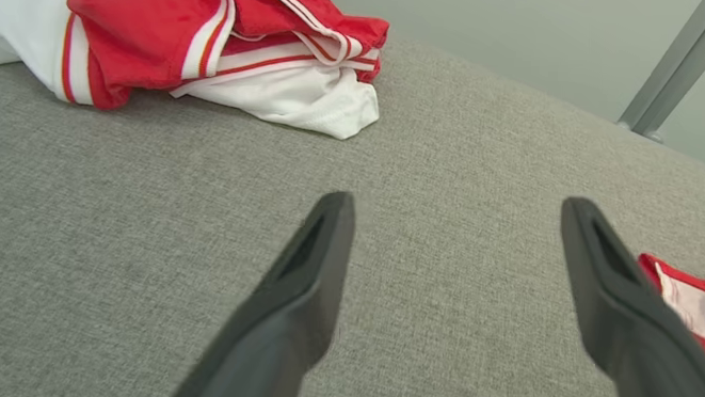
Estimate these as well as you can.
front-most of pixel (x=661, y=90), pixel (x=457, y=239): Pixel (x=457, y=239)
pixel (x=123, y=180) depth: 24.9 centimetres
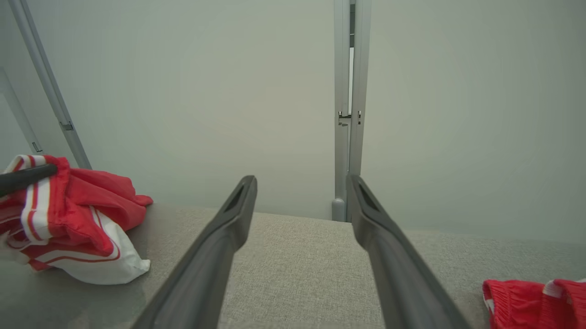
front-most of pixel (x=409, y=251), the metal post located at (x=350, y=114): Pixel (x=409, y=251)
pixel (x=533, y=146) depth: 47.2 centimetres
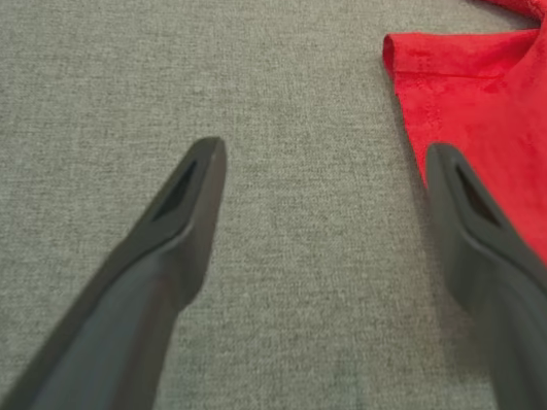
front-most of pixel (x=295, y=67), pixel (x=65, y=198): Pixel (x=65, y=198)
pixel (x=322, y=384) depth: 14.7 centimetres
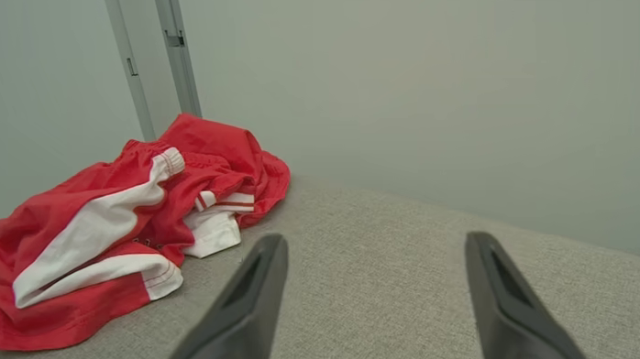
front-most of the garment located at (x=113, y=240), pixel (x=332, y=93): The garment located at (x=113, y=240)
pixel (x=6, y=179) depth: 72.3 centimetres
